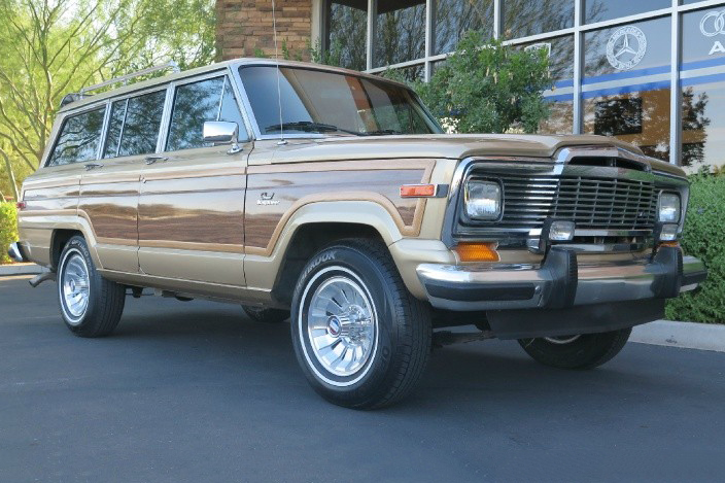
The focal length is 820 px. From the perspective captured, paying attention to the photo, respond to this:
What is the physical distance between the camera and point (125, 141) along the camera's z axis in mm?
6645

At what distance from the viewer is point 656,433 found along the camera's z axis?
4.06 metres

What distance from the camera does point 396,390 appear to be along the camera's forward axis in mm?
4148

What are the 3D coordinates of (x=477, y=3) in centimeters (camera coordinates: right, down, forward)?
(182, -376, 1298)

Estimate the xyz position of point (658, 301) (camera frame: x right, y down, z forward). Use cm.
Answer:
(165, 33, 458)

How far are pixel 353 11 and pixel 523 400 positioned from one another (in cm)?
1161

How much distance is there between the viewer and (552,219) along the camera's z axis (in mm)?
4055

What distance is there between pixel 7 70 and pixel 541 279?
66.2ft

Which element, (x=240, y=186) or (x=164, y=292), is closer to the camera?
(x=240, y=186)

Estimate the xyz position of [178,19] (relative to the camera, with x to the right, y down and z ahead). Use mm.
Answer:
(-4260, -5155, 19031)

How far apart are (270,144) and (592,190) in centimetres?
191

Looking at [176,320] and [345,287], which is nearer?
[345,287]

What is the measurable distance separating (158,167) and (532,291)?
123 inches

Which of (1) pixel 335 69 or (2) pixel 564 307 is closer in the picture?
(2) pixel 564 307

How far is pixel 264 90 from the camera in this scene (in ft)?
17.4

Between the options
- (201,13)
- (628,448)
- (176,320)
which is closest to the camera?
(628,448)

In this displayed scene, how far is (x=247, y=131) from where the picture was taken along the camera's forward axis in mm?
5180

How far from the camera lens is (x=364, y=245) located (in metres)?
4.32

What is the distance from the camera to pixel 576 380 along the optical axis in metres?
5.25

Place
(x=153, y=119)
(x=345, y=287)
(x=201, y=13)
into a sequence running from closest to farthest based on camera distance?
(x=345, y=287)
(x=153, y=119)
(x=201, y=13)

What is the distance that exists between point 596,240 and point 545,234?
0.49 metres

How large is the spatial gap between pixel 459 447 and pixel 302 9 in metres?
12.6

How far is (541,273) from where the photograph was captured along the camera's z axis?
154 inches
